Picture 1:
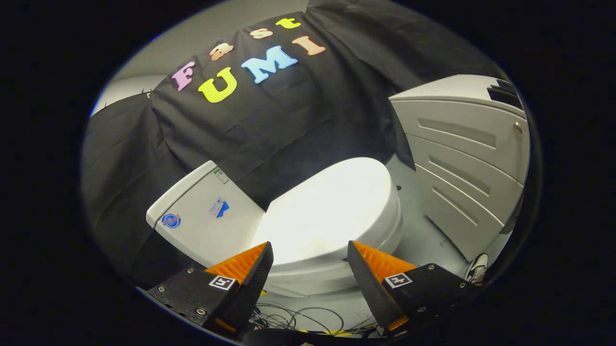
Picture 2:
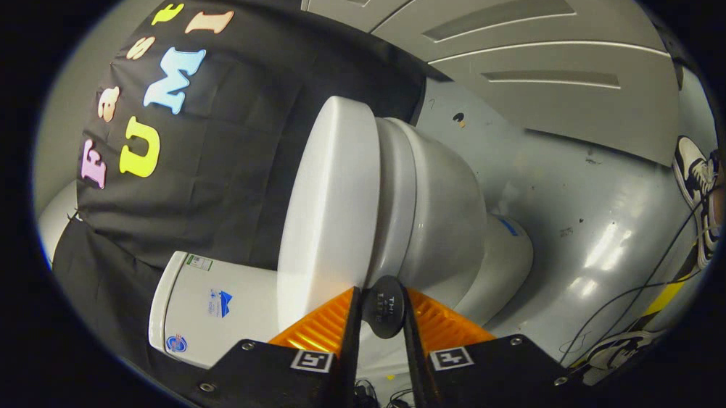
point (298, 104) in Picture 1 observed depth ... 0.90 m
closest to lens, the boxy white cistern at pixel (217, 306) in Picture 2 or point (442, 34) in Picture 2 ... point (442, 34) in Picture 2
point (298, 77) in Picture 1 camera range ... 0.84 m
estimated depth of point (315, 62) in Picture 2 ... 0.79 m
